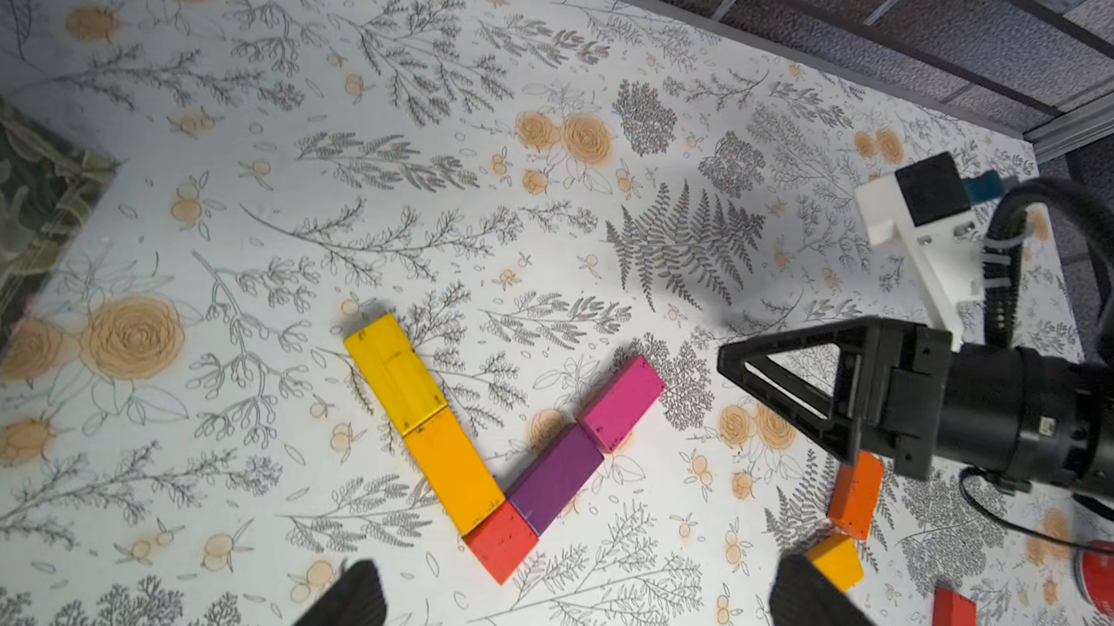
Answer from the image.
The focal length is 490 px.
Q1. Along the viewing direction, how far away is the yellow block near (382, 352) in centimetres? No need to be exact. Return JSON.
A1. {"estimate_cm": 27}

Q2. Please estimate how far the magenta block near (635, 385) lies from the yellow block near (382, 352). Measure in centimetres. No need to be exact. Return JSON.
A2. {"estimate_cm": 16}

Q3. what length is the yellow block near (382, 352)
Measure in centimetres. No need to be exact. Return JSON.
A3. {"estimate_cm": 6}

